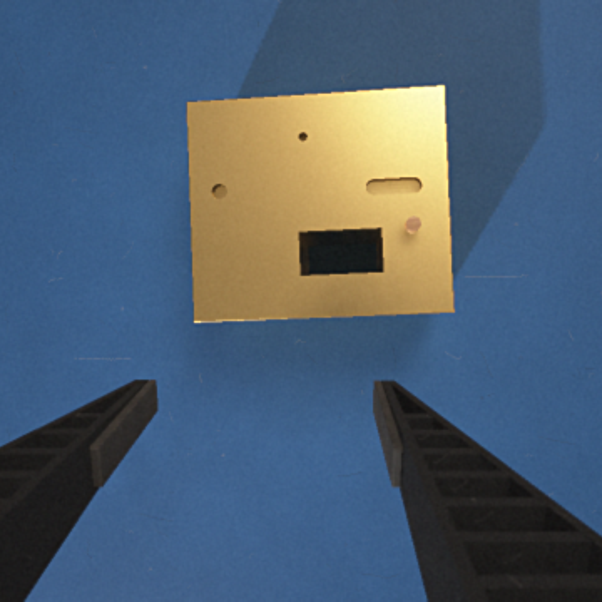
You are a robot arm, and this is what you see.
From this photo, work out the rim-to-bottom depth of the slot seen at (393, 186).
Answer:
0.2 inches.
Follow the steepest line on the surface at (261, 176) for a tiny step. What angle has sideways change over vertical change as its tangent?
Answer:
90 degrees.
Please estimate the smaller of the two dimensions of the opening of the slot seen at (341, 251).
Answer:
0.8 inches.
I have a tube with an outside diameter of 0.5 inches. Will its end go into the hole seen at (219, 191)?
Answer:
No.
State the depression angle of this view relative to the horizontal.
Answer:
84 degrees.
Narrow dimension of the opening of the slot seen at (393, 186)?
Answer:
0.3 inches.
